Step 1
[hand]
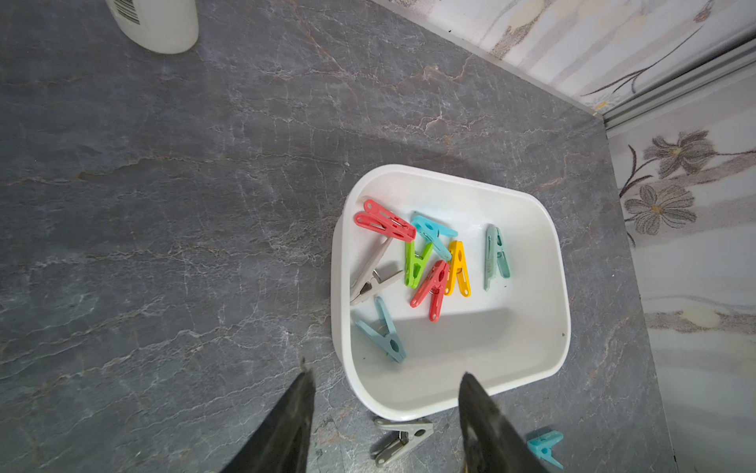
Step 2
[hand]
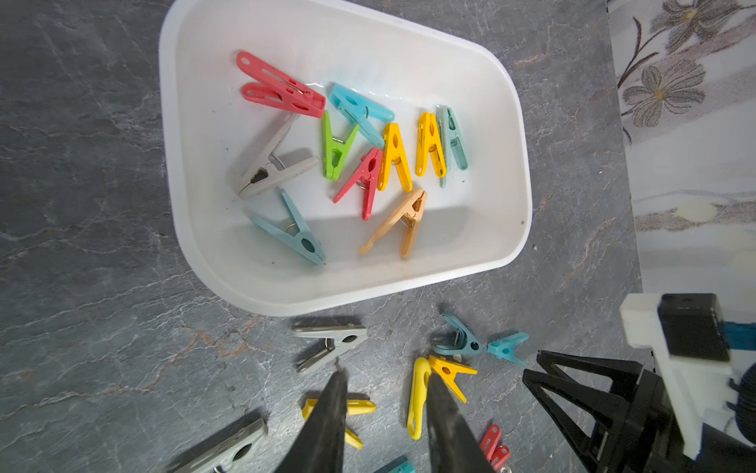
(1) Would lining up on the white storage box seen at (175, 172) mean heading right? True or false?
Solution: False.
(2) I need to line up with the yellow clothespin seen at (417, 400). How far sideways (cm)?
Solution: 1.0 cm to the right.
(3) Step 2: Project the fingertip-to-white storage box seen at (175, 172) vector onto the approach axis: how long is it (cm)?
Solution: Approximately 5.1 cm.
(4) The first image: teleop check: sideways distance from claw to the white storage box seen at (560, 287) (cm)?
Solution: 18.2 cm to the right.
